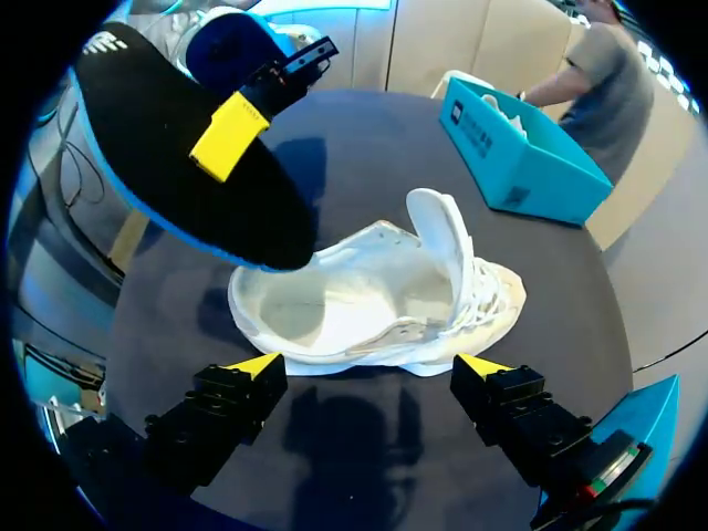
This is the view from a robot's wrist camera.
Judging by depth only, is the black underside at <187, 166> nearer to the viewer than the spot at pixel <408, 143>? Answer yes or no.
yes

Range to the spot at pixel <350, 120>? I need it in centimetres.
47.7 centimetres

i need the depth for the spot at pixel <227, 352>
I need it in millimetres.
213 millimetres

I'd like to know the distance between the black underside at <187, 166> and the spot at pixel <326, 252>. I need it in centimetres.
12.6 centimetres

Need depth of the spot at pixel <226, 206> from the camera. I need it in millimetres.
81 millimetres

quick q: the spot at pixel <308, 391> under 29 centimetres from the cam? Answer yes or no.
yes

